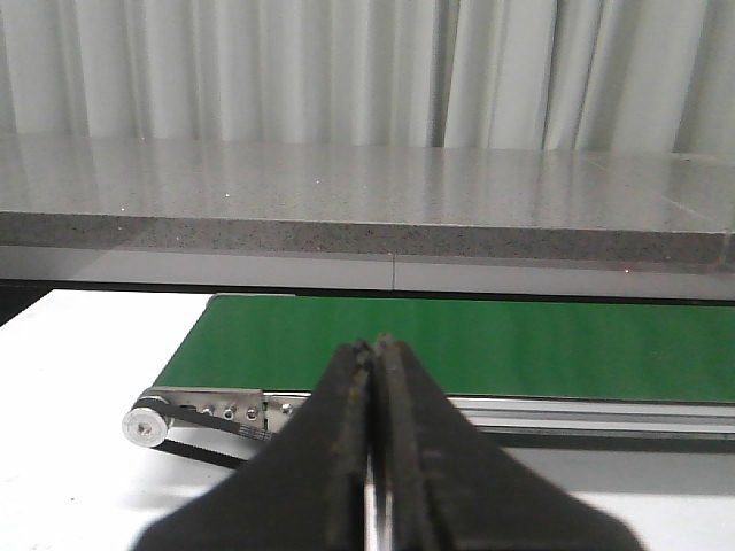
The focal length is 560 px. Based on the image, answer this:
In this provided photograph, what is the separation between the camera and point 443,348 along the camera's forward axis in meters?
0.43

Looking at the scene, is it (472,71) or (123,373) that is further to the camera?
(472,71)

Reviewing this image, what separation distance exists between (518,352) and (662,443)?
0.13 metres

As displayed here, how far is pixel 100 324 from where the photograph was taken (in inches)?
23.90

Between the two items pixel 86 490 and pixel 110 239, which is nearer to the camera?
pixel 86 490

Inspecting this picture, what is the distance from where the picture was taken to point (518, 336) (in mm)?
446

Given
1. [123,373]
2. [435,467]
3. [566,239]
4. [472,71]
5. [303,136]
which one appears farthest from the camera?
[303,136]

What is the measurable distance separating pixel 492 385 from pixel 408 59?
82.0cm

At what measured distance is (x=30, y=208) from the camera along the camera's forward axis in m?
0.68

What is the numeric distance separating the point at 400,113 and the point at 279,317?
28.89 inches

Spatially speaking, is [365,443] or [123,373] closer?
[365,443]

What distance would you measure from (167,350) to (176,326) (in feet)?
0.17

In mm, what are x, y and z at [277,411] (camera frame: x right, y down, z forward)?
(-59, 105, 367)

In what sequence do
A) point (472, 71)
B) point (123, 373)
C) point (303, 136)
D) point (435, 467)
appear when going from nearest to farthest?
point (435, 467) → point (123, 373) → point (472, 71) → point (303, 136)

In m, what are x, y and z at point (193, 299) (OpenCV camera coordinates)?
(-0.208, 0.058, 0.673)

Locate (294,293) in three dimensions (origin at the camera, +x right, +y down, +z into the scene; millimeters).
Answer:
(-92, 54, 701)

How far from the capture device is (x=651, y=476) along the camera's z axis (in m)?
0.40

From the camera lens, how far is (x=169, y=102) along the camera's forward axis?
44.21 inches

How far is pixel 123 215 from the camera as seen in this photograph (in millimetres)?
666

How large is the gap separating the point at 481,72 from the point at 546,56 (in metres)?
0.12

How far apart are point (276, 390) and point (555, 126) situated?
0.88m

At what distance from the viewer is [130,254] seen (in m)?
0.68

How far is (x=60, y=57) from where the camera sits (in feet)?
3.57
